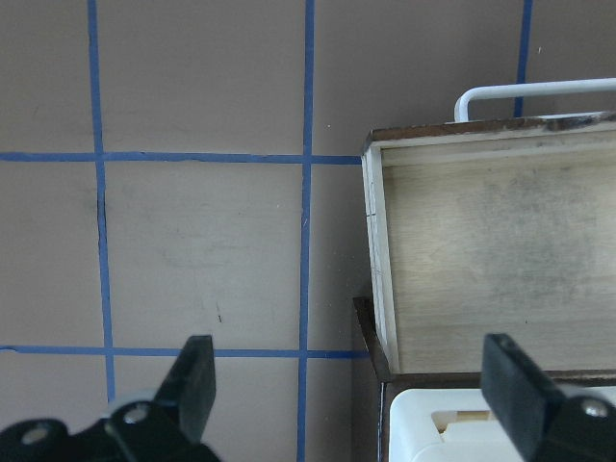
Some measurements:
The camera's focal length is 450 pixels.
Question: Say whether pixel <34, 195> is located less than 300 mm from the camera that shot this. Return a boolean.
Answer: false

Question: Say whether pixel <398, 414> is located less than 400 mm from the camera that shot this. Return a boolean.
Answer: true

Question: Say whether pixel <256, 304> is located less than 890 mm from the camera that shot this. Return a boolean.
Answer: true

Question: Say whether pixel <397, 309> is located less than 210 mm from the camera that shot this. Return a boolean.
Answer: false

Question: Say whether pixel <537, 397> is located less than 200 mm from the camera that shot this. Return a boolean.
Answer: true

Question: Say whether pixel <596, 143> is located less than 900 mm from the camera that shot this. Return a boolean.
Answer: true

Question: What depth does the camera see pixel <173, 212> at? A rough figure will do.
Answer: 525 mm

